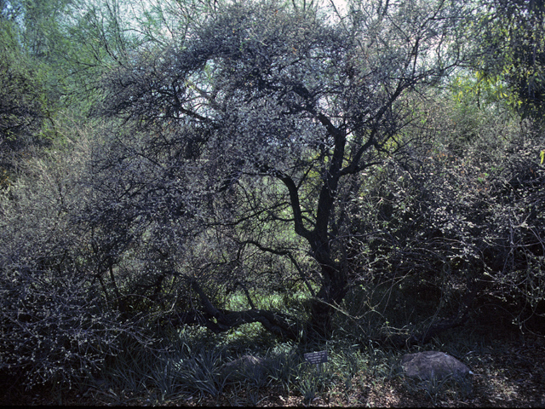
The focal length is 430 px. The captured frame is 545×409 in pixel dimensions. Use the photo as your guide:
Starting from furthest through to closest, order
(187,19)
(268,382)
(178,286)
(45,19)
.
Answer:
(45,19), (187,19), (178,286), (268,382)

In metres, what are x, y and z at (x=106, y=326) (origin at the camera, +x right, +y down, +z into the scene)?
(-1.56, 1.15, 4.07)

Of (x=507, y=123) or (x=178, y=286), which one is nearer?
(x=178, y=286)

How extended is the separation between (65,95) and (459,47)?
355 inches

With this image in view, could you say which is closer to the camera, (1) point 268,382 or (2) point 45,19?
(1) point 268,382

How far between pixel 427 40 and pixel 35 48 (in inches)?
484

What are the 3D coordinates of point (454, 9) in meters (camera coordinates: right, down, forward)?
(1.87, -2.00, 4.45)

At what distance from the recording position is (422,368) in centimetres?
397

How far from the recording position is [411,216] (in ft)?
19.4

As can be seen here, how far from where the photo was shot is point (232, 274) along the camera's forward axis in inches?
183

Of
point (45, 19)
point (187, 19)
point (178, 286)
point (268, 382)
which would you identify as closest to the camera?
point (268, 382)

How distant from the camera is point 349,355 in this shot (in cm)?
428

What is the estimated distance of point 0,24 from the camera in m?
11.1

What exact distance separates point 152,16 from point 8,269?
858cm

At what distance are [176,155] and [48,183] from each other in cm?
299

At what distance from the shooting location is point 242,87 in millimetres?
4199

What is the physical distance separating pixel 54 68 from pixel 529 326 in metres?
12.2

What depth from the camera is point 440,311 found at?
5.71 m

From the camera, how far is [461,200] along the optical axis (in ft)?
13.7

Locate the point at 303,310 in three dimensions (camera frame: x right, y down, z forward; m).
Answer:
(0.39, 1.34, 5.46)

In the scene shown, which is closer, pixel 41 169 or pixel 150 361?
pixel 150 361

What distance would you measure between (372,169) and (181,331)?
284 centimetres

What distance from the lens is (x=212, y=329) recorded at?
4789mm
